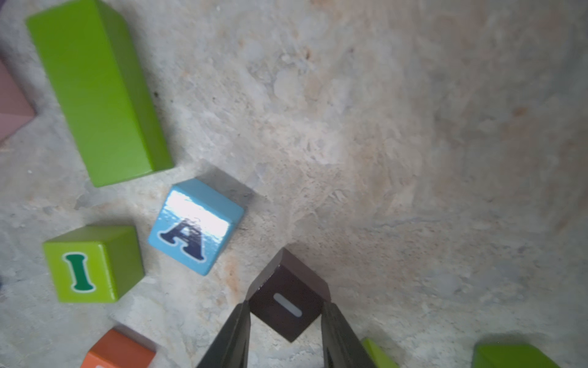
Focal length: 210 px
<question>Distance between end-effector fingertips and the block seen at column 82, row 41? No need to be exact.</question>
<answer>13 cm.</answer>
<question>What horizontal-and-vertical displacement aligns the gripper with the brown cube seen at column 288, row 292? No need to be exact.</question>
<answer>Right: 0 cm, then up: 1 cm.</answer>
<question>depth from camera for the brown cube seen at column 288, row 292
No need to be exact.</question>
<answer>9 cm.</answer>
